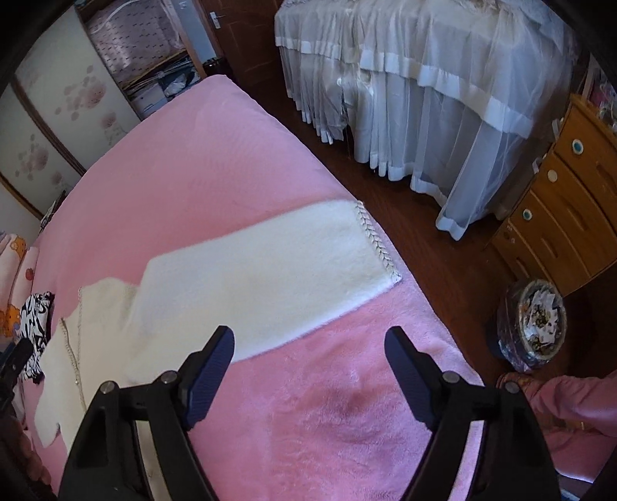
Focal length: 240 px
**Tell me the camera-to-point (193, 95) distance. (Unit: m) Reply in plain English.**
I'd estimate 0.731 m.

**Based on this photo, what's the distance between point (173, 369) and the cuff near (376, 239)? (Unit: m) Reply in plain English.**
Just about 0.306 m.

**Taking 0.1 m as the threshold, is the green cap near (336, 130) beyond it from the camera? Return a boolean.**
I can't tell, because I don't see any green cap.

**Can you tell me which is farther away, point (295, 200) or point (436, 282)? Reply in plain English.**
Point (436, 282) is farther.

